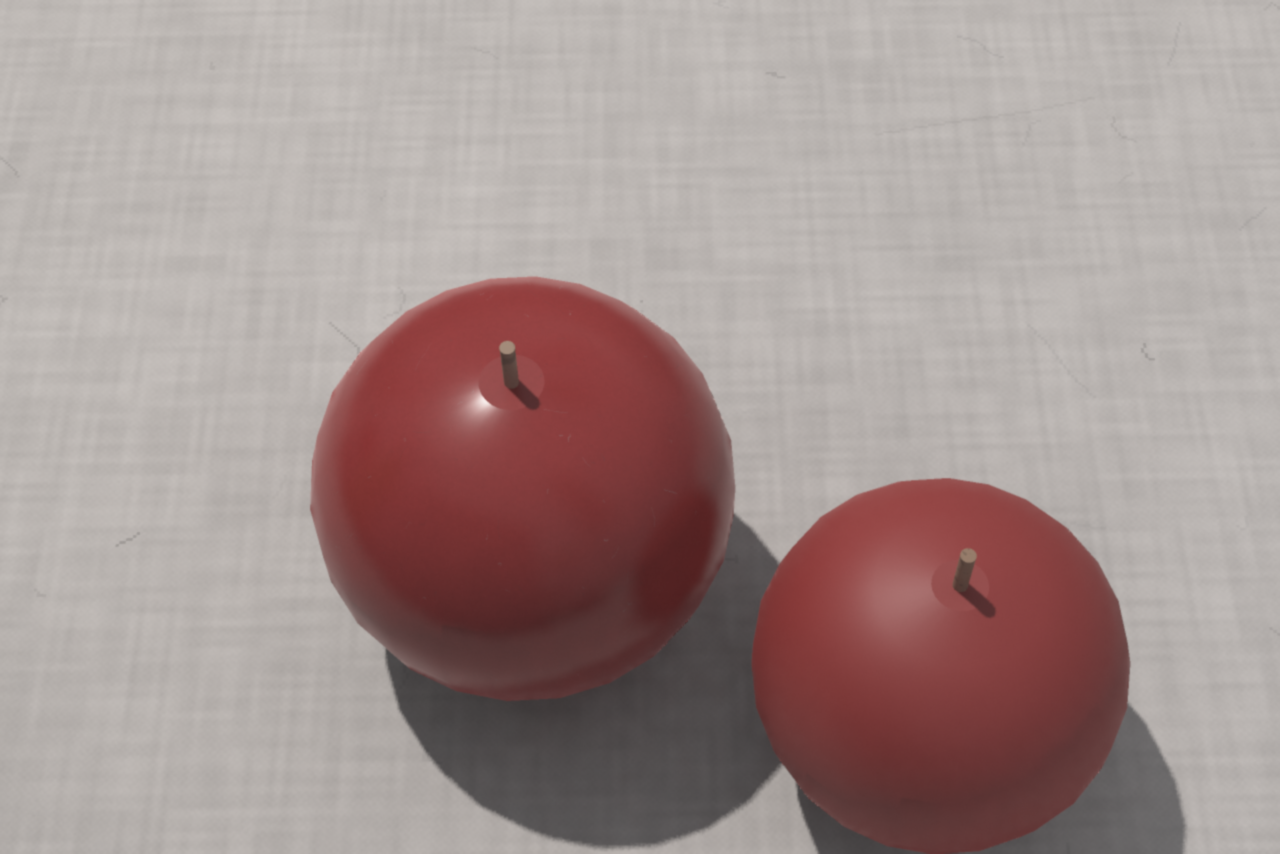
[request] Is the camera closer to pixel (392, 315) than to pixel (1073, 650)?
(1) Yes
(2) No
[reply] 2
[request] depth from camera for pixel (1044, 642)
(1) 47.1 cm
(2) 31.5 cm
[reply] 2
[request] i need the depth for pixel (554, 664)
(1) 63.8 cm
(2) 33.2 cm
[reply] 2
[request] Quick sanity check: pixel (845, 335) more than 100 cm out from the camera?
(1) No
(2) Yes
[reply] 1
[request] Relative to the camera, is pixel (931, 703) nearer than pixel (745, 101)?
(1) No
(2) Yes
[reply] 2
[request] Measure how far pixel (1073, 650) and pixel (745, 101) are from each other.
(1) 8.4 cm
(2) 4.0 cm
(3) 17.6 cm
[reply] 3
